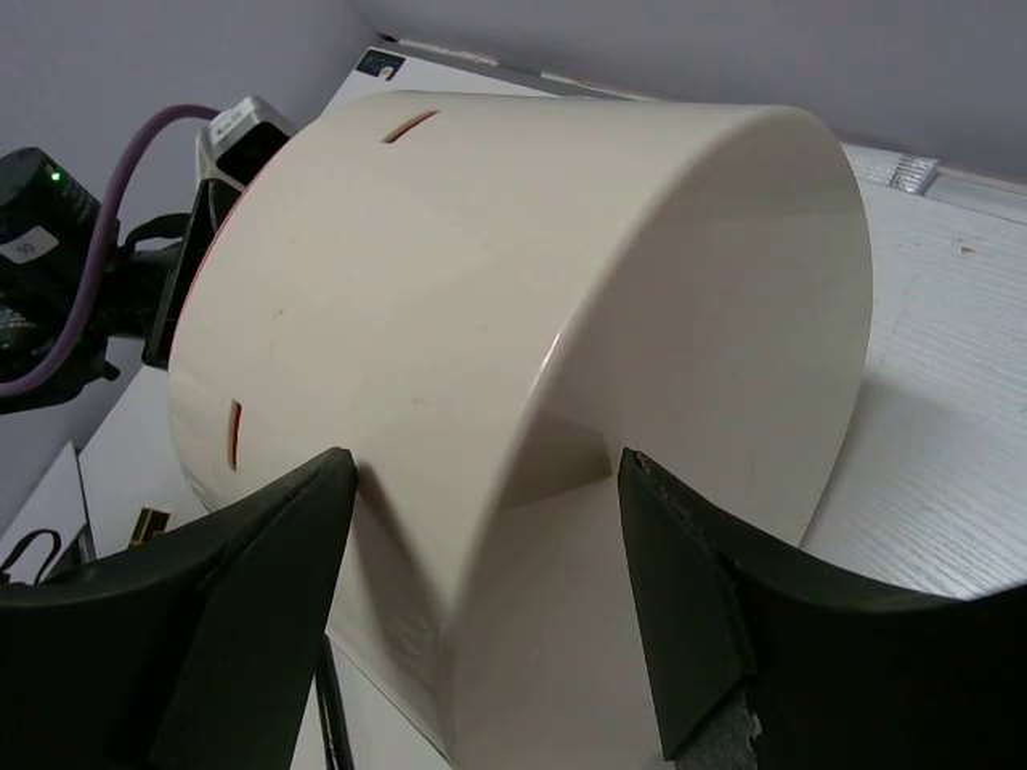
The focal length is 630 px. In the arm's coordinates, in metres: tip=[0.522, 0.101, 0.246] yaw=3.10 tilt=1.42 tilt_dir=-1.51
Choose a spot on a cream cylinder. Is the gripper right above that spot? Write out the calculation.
Cream cylinder: pixel (475, 292)
Going straight down, the gripper lands at: (487, 464)
Offset right in the image ~ 0.012 m
Offset up in the image ~ 0.032 m
Image right, in the arm's axes = (cos(yaw), sin(yaw)) = (cos(3.10), sin(3.10)) = (-0.999, 0.042)
Image up, in the arm's axes = (-sin(yaw), cos(yaw)) = (-0.042, -0.999)
Move = offset right * image right + offset up * image up = 0.012 * (-0.999, 0.042) + 0.032 * (-0.042, -0.999) = (-0.013, -0.031) m
Goal = tip + move = (0.522, 0.101) + (-0.013, -0.031) = (0.509, 0.070) m
Length of the move = sqrt((-0.013)**2 + (-0.031)**2) = 0.034 m
Lined up (within 0.02 m)? 0.034 >= 0.02, so no
